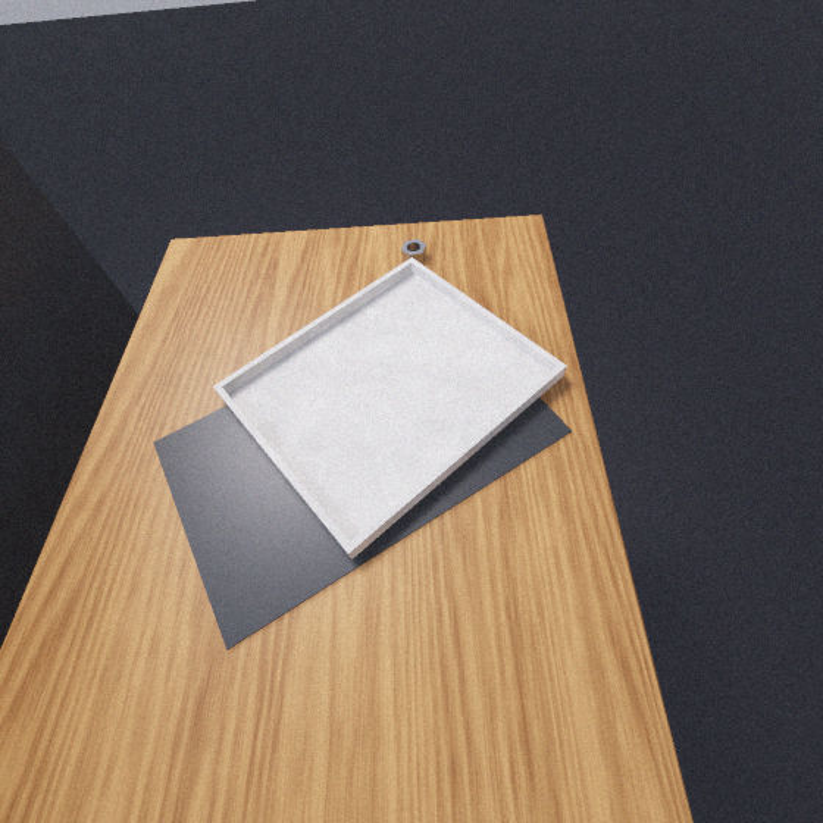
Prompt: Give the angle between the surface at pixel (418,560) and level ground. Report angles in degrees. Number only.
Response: 0

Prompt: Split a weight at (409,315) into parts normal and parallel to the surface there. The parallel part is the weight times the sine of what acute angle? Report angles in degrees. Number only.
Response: 0

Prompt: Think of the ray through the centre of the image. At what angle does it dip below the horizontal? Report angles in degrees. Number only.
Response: 57

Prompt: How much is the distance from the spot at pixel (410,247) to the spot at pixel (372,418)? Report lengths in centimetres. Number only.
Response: 29.0

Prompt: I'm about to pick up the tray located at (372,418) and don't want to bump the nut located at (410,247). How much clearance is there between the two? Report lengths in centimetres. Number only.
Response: 1.1

